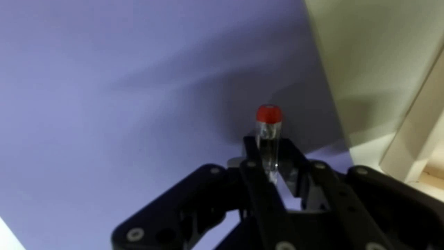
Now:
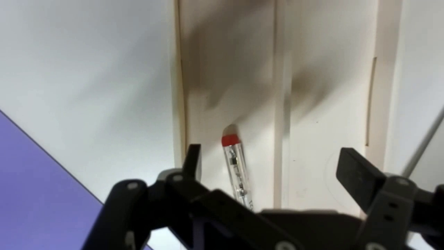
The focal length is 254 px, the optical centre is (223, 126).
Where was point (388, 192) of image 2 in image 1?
on the gripper
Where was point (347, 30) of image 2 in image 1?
out of view
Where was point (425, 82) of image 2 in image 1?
out of view
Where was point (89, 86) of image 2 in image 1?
out of view
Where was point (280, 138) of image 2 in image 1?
out of view
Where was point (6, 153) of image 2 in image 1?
out of view
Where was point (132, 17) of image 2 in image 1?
out of view
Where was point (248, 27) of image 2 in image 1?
out of view
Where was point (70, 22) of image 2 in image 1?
out of view
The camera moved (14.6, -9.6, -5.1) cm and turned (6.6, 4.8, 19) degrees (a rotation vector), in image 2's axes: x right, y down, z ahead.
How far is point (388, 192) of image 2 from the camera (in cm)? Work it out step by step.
Match in image 1: it moves with the camera, so can't triangulate
Estimated depth ≈ 10.0 cm
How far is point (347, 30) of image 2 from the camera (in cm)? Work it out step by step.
Match in image 1: out of view, so can't triangulate
Estimated depth ≈ 22.4 cm
